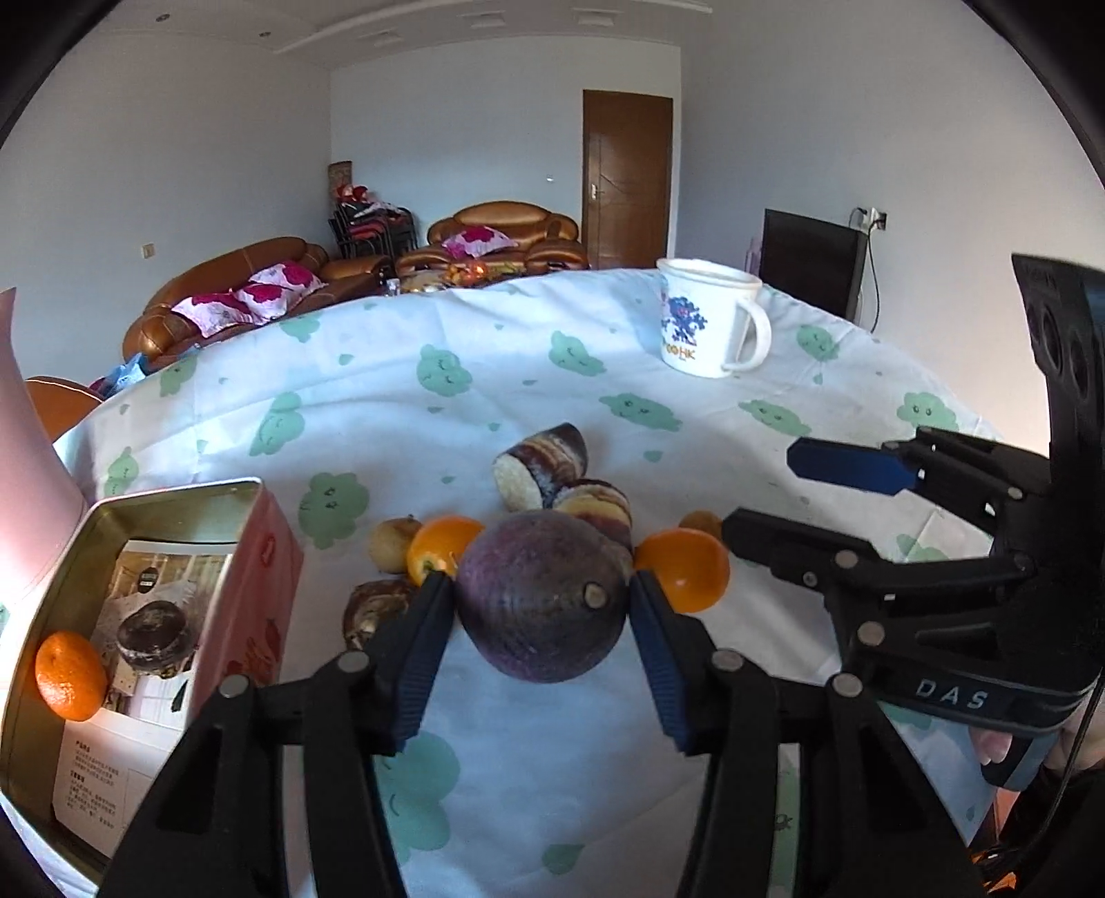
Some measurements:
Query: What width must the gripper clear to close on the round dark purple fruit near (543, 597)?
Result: about 0.045 meters
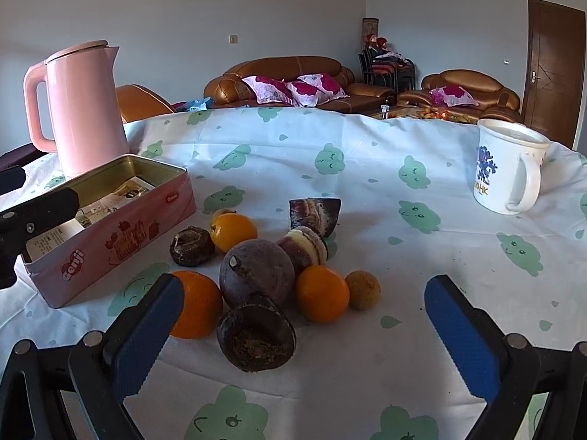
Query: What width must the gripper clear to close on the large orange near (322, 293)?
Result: about 0.033 meters
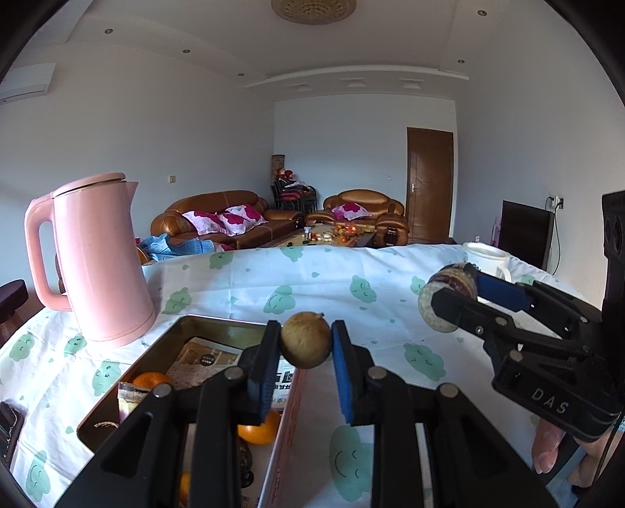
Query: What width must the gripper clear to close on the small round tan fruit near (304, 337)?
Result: about 0.023 meters
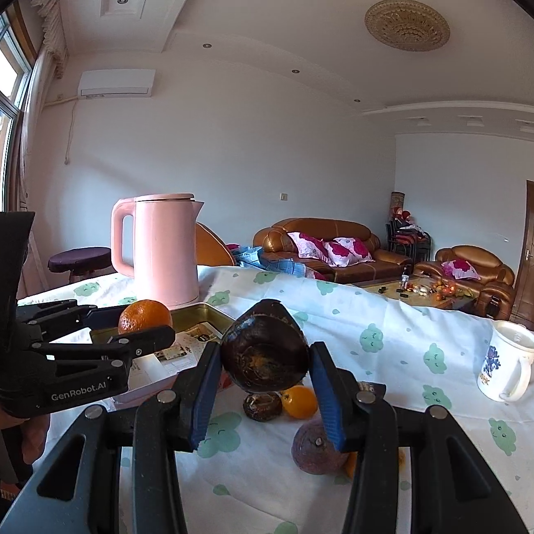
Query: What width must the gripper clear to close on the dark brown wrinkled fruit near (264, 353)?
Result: about 0.039 meters
